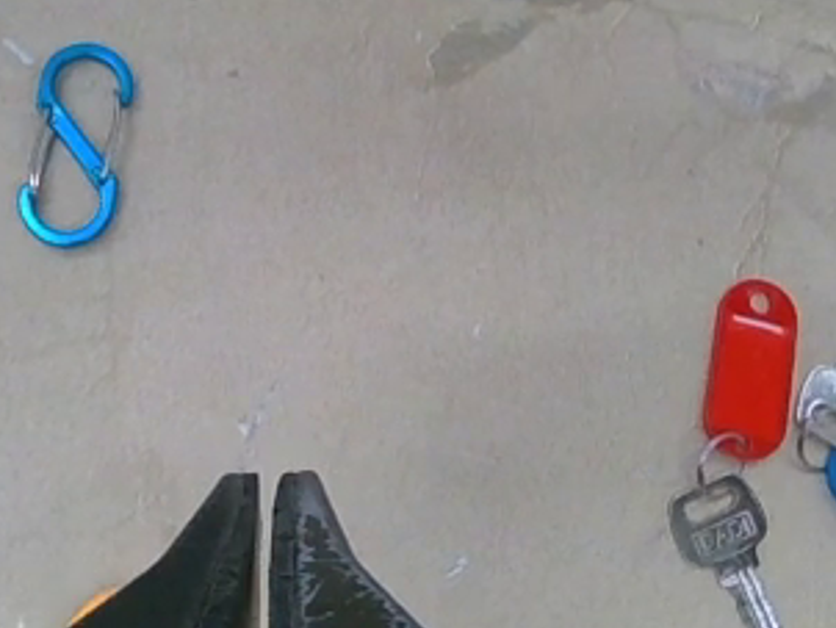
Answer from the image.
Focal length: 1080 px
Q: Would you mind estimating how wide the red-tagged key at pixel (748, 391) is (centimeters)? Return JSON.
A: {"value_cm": 2.3}
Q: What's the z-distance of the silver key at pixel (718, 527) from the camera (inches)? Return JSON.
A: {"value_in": 10.8}
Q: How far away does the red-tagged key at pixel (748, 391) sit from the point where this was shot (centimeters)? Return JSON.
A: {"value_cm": 28.0}
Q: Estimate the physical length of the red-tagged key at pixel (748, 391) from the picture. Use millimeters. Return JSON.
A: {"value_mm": 48}
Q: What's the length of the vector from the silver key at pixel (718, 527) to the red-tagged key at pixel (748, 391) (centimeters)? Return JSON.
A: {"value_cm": 3.6}
